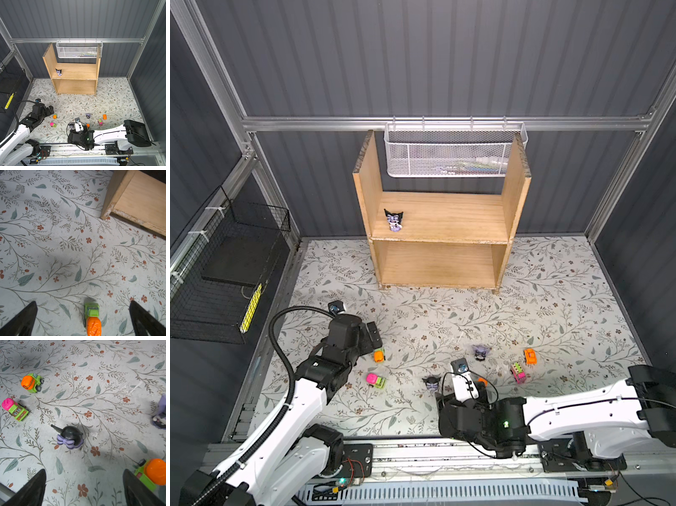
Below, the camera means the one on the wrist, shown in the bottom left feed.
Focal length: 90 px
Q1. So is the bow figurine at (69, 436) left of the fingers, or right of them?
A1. Looks like left.

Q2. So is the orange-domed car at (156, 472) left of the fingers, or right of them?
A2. Looks like right.

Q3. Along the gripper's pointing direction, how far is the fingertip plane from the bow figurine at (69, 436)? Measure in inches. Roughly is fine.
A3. It's 2 inches.

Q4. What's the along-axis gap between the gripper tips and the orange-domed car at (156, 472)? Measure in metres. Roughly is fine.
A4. Roughly 0.02 metres.

